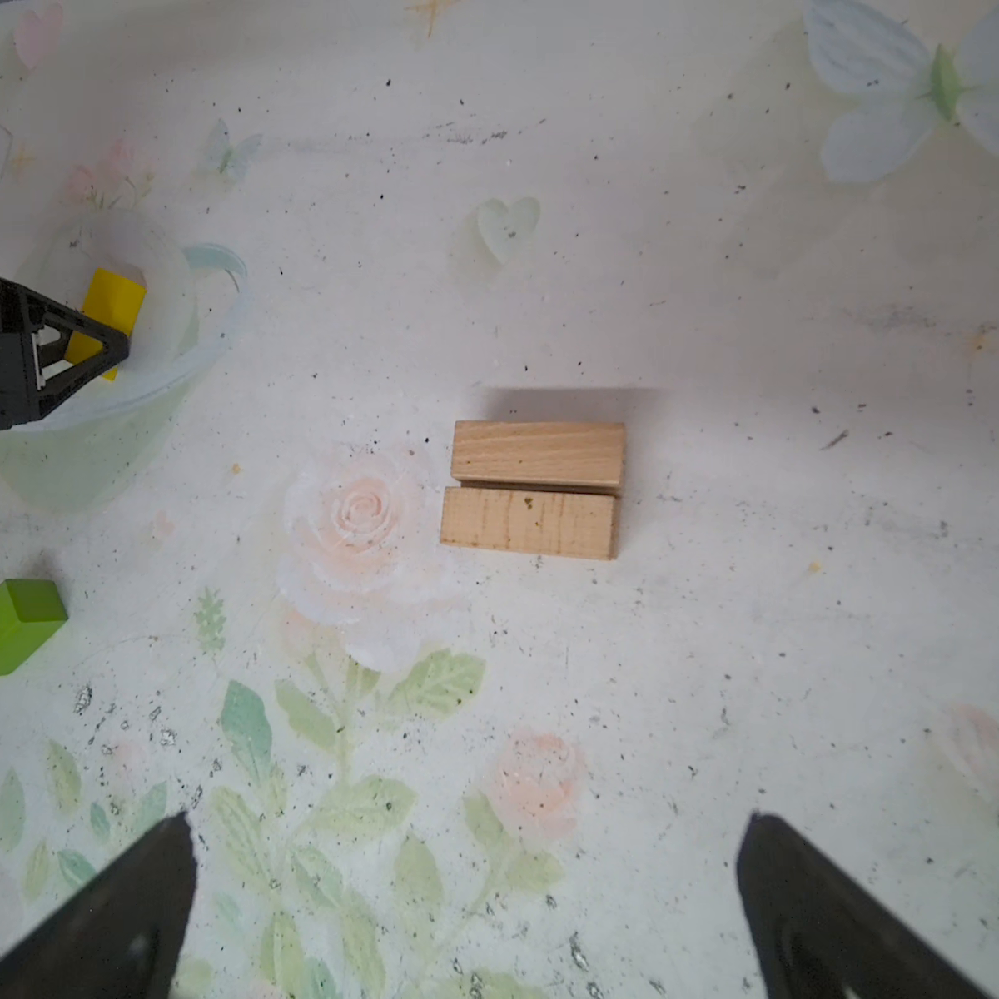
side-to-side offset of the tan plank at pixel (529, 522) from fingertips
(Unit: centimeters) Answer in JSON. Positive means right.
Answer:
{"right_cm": 2.8}
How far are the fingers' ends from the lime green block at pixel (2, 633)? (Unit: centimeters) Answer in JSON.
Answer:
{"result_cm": 36.7}
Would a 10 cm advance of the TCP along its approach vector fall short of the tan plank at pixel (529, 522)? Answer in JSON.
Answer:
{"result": true}
